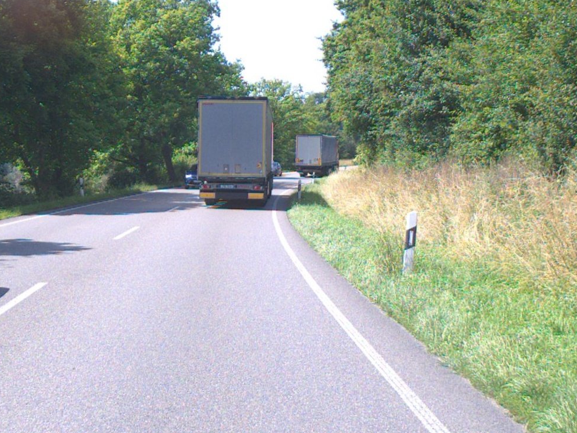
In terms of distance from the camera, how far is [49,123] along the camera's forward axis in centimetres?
4011

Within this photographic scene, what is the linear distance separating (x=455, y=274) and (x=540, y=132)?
9.36 m

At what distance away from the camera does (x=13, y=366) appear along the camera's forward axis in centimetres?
731

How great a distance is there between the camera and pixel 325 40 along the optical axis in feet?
198

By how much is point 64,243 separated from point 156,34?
43590 millimetres

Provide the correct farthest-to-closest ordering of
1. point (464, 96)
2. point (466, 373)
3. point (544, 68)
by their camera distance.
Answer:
point (464, 96), point (544, 68), point (466, 373)

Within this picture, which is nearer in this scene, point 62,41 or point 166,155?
point 62,41

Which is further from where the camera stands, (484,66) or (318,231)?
(484,66)

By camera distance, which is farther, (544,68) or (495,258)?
(544,68)

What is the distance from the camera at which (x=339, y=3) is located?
60.9 m

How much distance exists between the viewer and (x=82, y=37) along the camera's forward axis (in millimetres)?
38363

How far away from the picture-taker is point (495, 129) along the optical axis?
25.1 m

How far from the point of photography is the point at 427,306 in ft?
32.2

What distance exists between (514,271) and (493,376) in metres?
5.99

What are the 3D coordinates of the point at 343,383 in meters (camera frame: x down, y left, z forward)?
(1.16, -0.40, 7.05)

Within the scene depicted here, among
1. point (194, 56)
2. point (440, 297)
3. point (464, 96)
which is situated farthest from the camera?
point (194, 56)

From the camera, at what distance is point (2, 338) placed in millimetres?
8361

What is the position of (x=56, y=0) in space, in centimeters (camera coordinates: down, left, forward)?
(-812, 918, 3669)

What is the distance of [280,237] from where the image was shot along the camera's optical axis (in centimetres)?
2165

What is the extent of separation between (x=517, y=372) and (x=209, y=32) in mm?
58076

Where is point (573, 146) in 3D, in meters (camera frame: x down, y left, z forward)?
(-1.29, -5.41, 18.69)

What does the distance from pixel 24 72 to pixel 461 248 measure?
2221 cm

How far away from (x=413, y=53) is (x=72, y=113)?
17.3 metres
